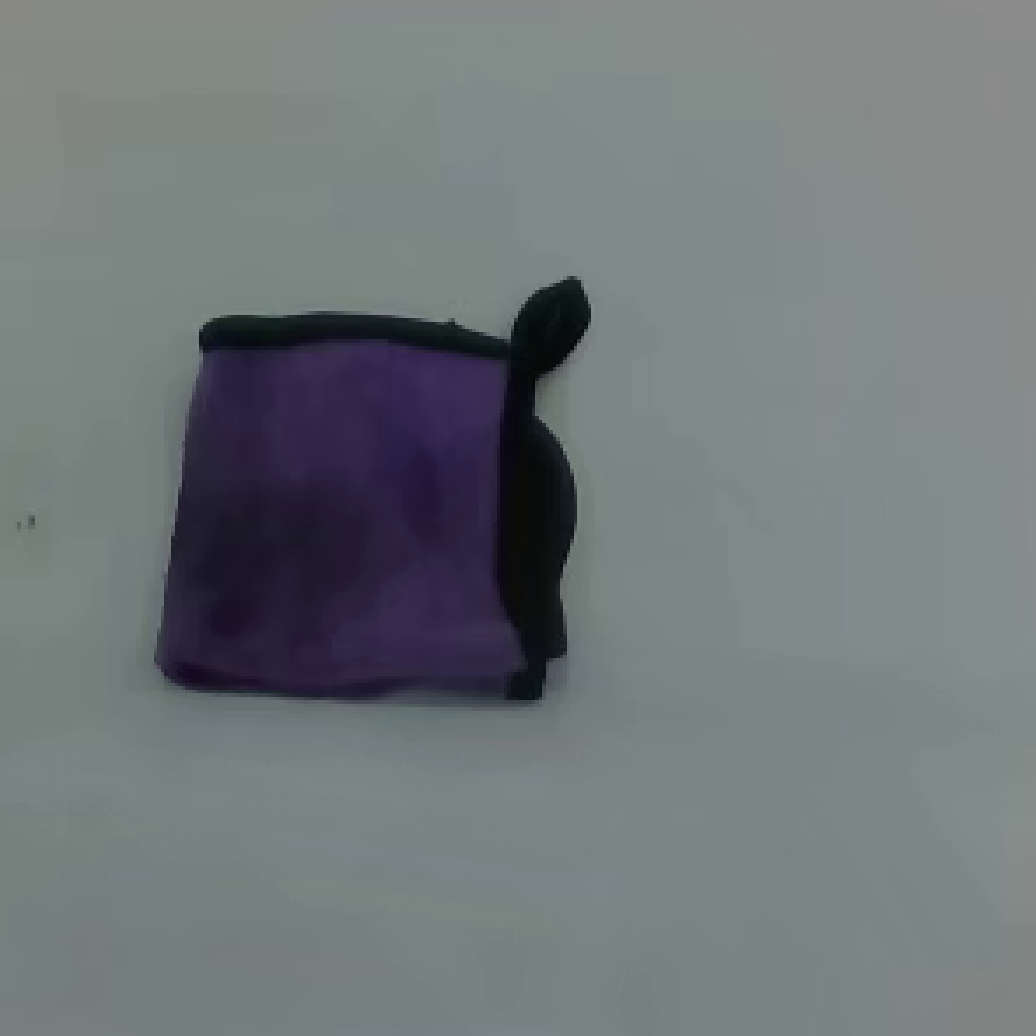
> Which half of the photo should I crop off to keep the rag, right or left?
right
> After exchanging the two side halves of this picture, would the left half contain the rag?
no
